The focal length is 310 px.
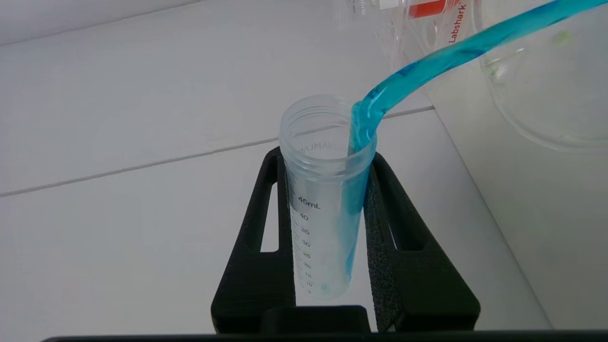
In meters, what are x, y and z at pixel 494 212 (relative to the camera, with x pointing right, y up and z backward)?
(0.202, -0.045, -0.316)

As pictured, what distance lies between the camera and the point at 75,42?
0.566 m

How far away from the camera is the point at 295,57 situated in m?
0.475

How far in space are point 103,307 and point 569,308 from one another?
0.446 metres

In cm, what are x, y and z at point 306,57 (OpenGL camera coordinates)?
(0.9, 17.2, -47.2)

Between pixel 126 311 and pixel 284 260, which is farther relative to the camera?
pixel 126 311

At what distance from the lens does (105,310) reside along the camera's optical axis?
326 mm

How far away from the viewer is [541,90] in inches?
9.25

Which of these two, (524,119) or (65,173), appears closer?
(524,119)

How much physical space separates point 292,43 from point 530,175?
0.371 metres

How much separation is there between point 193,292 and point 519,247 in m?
0.331

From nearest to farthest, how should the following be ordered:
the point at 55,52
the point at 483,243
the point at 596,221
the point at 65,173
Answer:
1. the point at 596,221
2. the point at 483,243
3. the point at 65,173
4. the point at 55,52

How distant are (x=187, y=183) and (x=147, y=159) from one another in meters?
0.075

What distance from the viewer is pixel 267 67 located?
470mm

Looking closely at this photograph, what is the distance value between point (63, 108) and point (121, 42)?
0.156 meters

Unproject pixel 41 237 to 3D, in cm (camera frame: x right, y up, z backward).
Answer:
(-32.4, -8.5, -37.8)

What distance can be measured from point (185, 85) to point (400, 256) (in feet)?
1.546

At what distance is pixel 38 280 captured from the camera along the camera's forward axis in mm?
352

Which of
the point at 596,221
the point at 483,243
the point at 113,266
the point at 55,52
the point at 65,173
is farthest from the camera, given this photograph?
the point at 55,52

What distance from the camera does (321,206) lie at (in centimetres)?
11.5

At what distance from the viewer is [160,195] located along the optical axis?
15.23 inches

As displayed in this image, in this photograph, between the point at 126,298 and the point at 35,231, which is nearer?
the point at 126,298

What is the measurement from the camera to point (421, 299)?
0.066 meters
